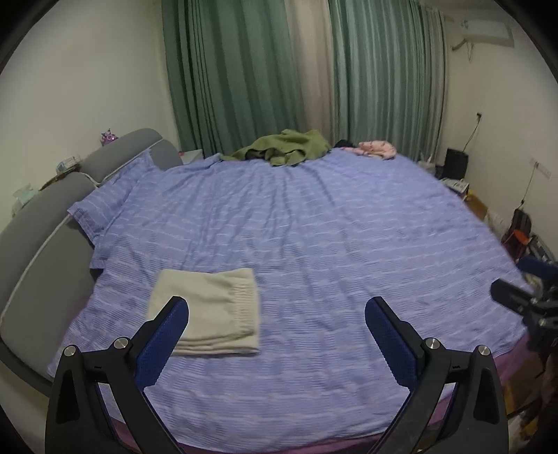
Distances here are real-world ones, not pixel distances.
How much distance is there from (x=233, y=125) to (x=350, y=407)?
2467 millimetres

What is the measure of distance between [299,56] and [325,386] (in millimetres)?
2491

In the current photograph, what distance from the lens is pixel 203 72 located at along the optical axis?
1.64 meters

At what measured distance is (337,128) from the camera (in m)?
2.12

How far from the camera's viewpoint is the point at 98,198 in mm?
714

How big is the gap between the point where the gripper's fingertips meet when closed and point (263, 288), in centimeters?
48.0

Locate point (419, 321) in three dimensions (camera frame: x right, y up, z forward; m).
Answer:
(0.380, -0.224, 0.447)

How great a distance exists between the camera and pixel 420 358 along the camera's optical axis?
2.39 inches

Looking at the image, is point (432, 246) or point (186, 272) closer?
point (186, 272)

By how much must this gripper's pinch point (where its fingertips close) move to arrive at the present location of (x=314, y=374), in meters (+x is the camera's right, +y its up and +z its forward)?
(0.083, -0.269, 0.270)

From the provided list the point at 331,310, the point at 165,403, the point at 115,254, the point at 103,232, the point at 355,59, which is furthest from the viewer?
the point at 355,59

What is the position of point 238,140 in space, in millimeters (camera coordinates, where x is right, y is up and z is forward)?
(-427, 1079, 2217)

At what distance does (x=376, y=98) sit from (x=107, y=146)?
2521mm

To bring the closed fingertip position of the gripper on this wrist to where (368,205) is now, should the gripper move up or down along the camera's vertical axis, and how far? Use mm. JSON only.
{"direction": "up", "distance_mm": 170}

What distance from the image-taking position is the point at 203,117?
77.55 inches

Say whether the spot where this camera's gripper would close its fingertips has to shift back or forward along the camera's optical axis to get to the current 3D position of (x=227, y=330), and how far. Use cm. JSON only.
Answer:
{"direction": "forward", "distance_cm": 32.9}

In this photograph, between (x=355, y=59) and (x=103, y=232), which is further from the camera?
(x=355, y=59)

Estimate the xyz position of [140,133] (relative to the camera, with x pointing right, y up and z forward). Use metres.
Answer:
(-0.996, 0.756, 1.204)

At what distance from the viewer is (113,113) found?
1079 mm

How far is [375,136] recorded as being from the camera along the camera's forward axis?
83.75 inches

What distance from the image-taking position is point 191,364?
1.398ft

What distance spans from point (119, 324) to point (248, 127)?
2.21 meters

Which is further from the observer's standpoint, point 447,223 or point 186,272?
point 447,223

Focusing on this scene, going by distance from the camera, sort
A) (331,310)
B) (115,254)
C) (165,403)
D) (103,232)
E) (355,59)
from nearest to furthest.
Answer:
(165,403)
(331,310)
(115,254)
(103,232)
(355,59)

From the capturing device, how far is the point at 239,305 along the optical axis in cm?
50.5

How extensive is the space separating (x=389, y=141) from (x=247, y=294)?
2.57 meters

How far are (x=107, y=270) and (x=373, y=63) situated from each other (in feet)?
9.09
